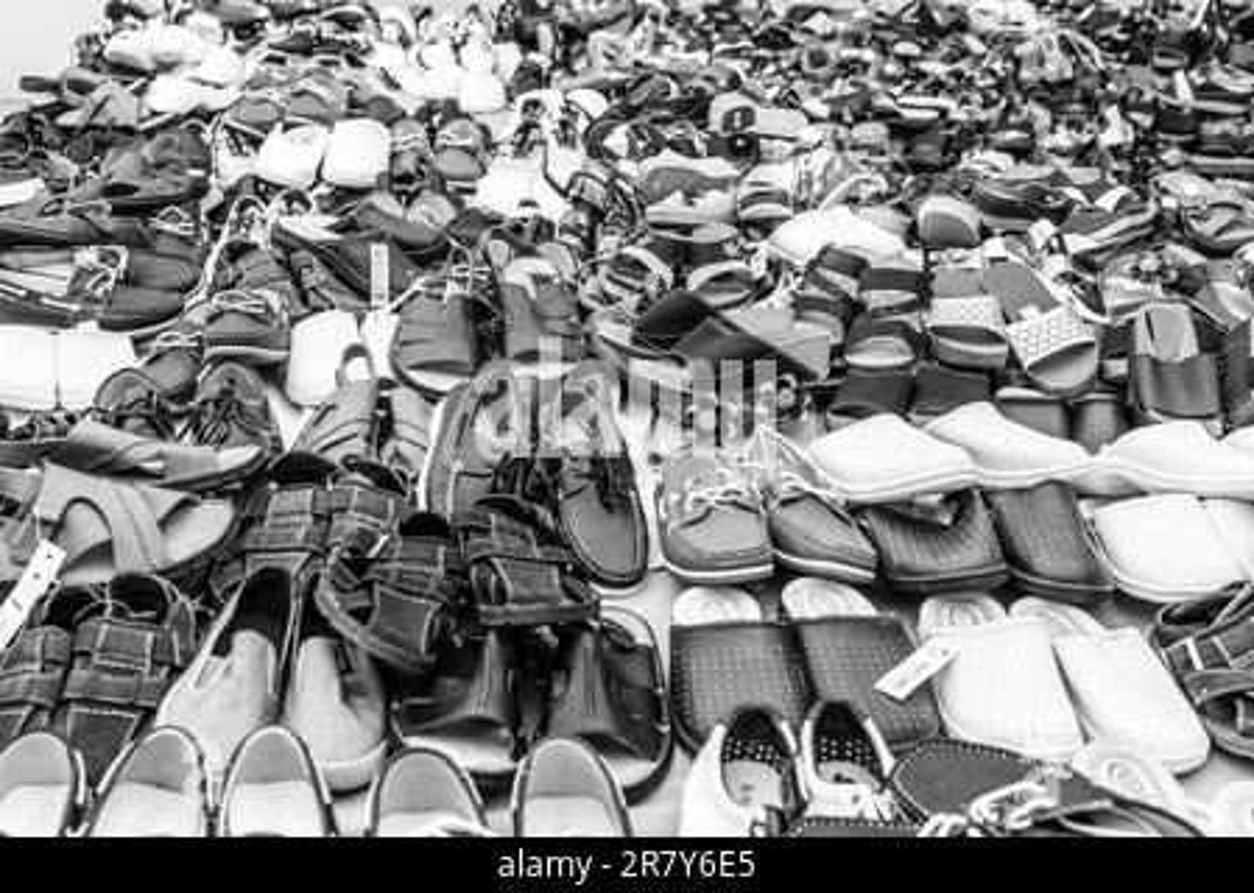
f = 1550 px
The z-distance from the camera to the loafer located at (235, 668) is one hundred twenty-four centimetres.
The white shoe located at (741, 777) is approximately eight centimetres in width.
Between the shoe pair located at (534, 802) and the white shoe located at (741, 777), the distance is seventeen centimetres.
Side to side, the width of the slipper located at (1121, 687) is about eight centimetres.
Side to side, the width of the strappy sandal located at (613, 699) is about eleven centimetres.
